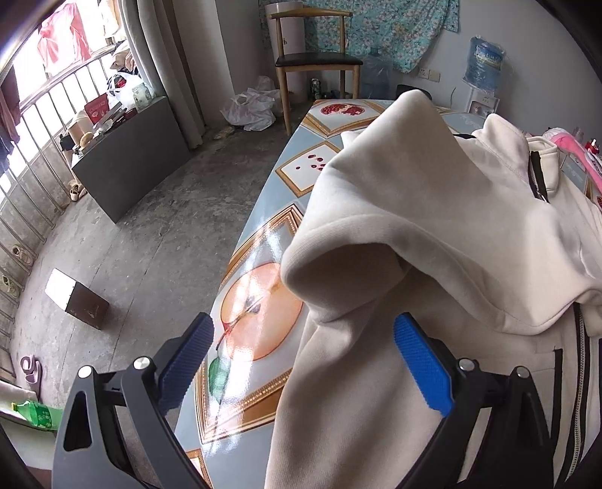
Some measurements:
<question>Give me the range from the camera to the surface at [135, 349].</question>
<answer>56.2 centimetres.</answer>
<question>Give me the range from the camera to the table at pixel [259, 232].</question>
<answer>18.6 centimetres.</answer>
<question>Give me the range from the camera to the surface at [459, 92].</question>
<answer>105.8 centimetres.</answer>
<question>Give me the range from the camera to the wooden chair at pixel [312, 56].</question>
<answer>84.3 centimetres.</answer>
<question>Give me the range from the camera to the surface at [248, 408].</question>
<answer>10.5 centimetres.</answer>
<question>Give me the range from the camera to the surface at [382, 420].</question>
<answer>8.7 centimetres.</answer>
